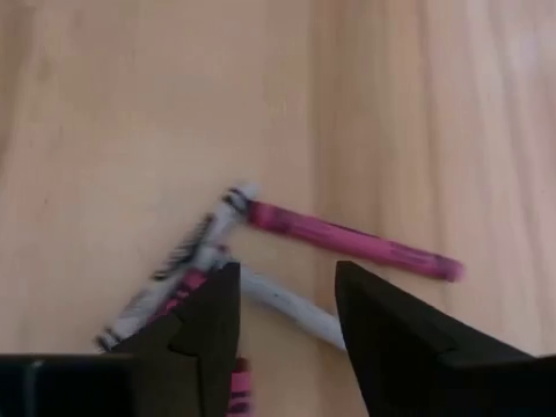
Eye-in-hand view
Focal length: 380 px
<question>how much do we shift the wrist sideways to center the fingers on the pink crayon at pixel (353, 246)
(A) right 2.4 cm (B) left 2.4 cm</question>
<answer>A</answer>
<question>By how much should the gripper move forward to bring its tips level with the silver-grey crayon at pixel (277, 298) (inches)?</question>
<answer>0.7 in</answer>
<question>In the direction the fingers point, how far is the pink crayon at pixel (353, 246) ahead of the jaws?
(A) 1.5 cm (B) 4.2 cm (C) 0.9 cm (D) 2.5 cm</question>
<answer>D</answer>
